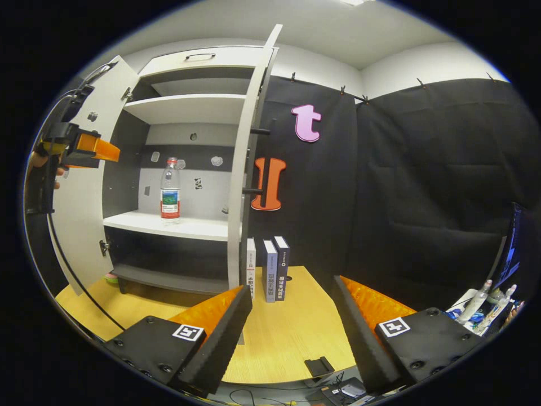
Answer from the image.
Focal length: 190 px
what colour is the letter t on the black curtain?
pink
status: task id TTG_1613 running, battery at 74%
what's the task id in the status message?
the task id is TTG_1613.
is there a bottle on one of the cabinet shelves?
yes, there's a bottle standing on a shelf in the cabinet.
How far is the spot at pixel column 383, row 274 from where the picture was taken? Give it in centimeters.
The depth is 76.7 cm.
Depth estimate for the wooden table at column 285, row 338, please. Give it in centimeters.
I'd say 36.7 cm.
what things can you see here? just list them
cabinet, bottle, books, letters, table, black curtain, grippers
